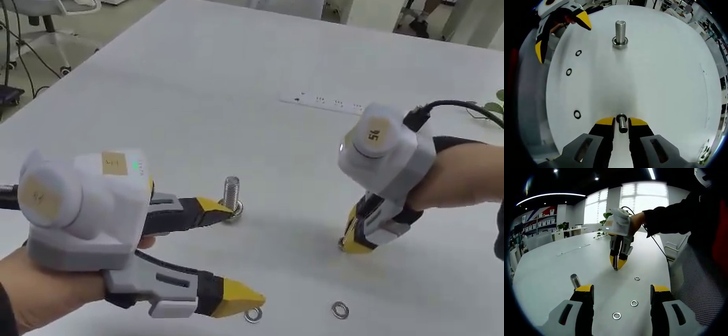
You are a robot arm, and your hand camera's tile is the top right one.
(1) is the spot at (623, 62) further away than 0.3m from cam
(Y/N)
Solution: N
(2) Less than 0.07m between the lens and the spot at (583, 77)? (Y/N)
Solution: N
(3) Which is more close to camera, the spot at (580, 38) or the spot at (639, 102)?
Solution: the spot at (639, 102)
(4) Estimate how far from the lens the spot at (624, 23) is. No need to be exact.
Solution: 0.09m
